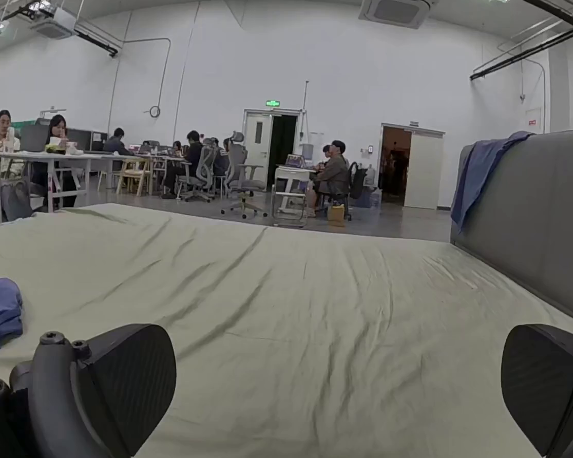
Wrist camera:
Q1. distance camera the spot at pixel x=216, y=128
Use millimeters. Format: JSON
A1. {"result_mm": 7157}

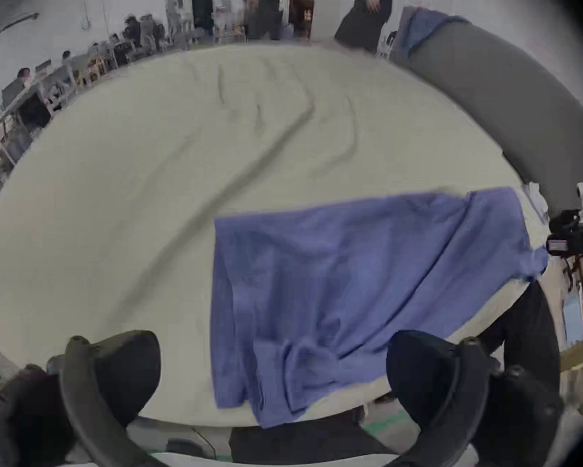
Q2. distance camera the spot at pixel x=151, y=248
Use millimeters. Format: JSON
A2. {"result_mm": 178}

